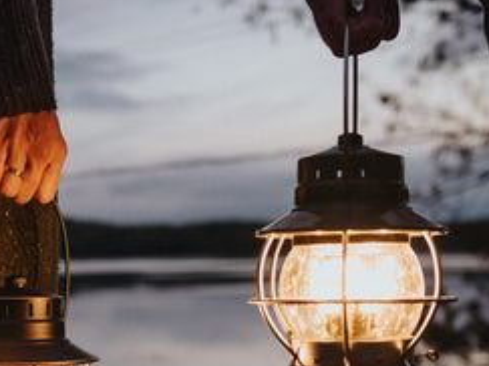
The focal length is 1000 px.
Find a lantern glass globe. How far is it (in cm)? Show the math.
Pixel: (353, 286)
Opposite edges: (278, 292), (423, 290)
Size in the image = sqrt((423 - 278)^2 + (292 - 290)^2) = 145 px
Real size: about 12.9 cm
Distance = focal length * real size / size in the image = 1000 * 12.9 / 145 = 89.0 cm
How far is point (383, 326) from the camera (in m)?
0.888
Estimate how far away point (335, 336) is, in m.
0.892
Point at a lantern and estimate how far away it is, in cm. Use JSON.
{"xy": [349, 296], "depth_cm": 88.4}
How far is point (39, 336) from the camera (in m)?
0.825
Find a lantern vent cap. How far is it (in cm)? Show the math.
Pixel: (351, 194)
Opposite edges: (258, 230), (407, 192)
Size in the image = sqrt((407 - 258)^2 + (230 - 192)^2) = 154 px
Real size: about 12.6 cm
Distance = focal length * real size / size in the image = 1000 * 12.6 / 154 = 81.8 cm
